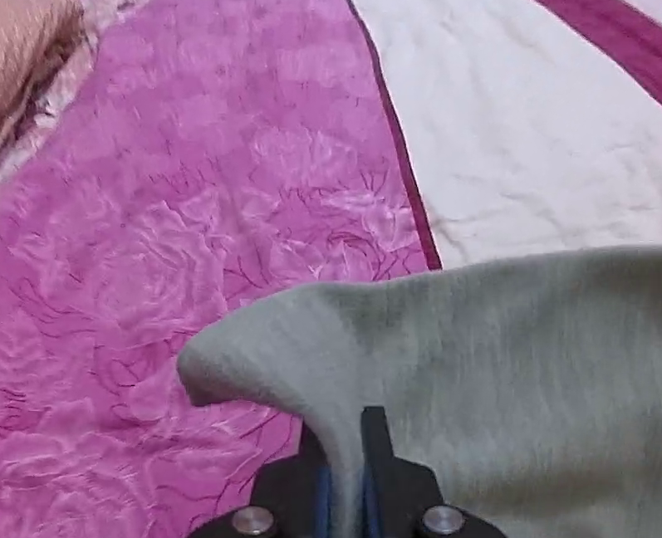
Given the striped pink bedspread at column 159, row 254 and the surface at column 469, row 432, return the one closer to the camera. The surface at column 469, row 432
What's the z-distance of the surface at column 660, row 45 from the camera? Approx. 20.7 inches
How far back from the surface at column 581, row 388 is the surface at column 412, row 166 along the optical axis? Approx. 9.4 inches
What distance separates the surface at column 348, row 77 from the camera? Approx. 19.6 inches
Calculate the distance from the surface at column 412, row 166 to the striped pink bedspread at column 159, row 254. Approx. 7.8 inches
